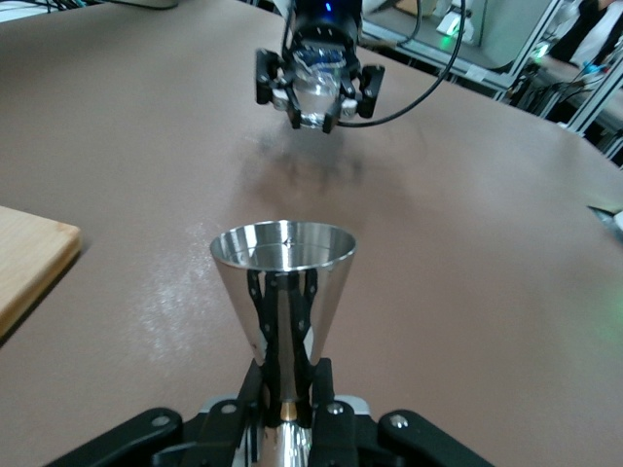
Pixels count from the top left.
depth order the spot at column 607, row 305 vs the spot at column 382, row 426 - farther = The spot at column 607, row 305
the spot at column 232, row 420 depth (from camera) = 0.11 m
range to the spot at column 405, row 391 = 0.26 m
the spot at column 348, row 298 vs the spot at column 546, row 212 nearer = The spot at column 348, row 298
the spot at column 546, row 246 distance from viewpoint = 0.49 m
distance from the spot at column 546, row 246 to the spot at column 607, row 305 = 0.10 m
point-to-point distance the spot at column 546, row 212–the spot at column 405, row 391 = 0.46 m
